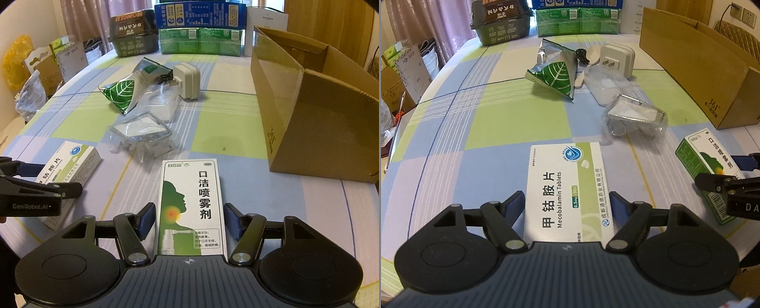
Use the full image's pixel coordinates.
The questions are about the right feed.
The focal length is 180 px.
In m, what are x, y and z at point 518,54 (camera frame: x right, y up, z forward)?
(-0.124, 0.244, 0.388)

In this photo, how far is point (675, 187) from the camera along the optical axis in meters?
0.169

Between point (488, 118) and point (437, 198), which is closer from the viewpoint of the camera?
point (437, 198)

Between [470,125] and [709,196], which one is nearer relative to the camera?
[709,196]

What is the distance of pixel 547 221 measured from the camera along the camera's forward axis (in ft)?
0.411

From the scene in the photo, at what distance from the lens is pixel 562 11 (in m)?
0.400

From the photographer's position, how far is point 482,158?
20.3cm

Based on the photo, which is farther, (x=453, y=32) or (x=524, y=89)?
(x=453, y=32)

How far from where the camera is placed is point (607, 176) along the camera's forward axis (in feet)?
0.601

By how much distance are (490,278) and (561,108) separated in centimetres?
23.5

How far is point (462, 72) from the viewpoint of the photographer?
1.180 feet

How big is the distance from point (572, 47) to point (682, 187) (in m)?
0.400

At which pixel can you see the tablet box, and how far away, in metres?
(568,187), 0.144 metres

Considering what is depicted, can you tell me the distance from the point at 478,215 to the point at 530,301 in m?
0.065

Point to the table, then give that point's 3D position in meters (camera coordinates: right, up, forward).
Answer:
[514,118], at (-0.078, 0.048, 0.246)

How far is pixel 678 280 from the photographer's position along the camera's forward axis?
3.6 centimetres

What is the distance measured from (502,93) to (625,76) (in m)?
0.221

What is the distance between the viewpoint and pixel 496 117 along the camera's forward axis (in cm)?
24.8

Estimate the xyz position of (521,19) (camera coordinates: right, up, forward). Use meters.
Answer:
(-0.139, 0.399, 0.411)
